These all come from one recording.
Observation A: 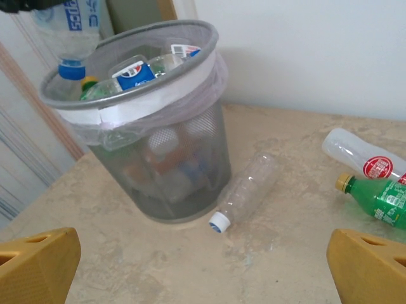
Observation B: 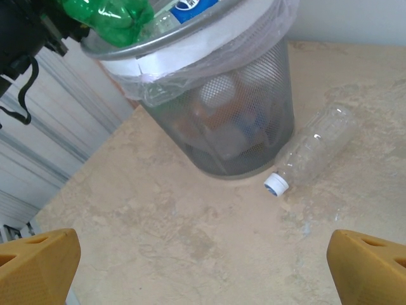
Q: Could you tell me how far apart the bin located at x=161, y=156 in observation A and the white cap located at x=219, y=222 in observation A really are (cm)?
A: Somewhere around 14.7 cm.
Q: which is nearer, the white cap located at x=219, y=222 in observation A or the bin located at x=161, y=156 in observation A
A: The bin is the nearer one.
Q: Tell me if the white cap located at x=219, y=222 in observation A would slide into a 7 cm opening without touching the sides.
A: Yes
